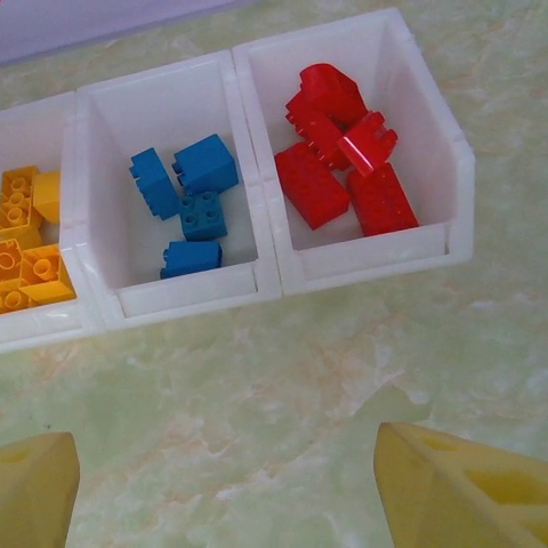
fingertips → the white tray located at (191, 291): 201 mm
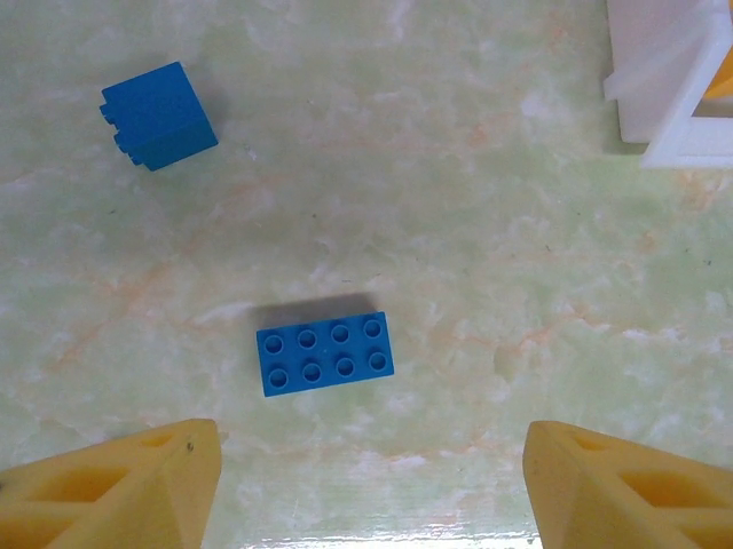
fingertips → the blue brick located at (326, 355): 126 mm
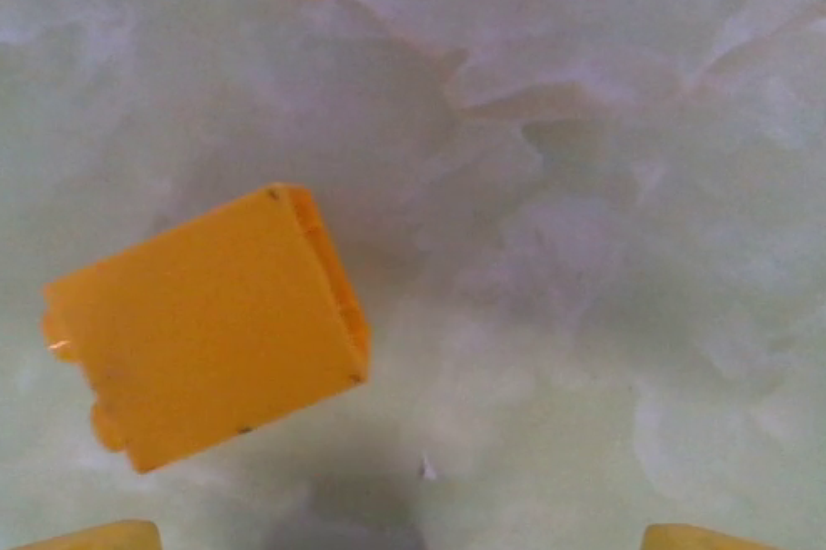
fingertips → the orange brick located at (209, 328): 41 mm
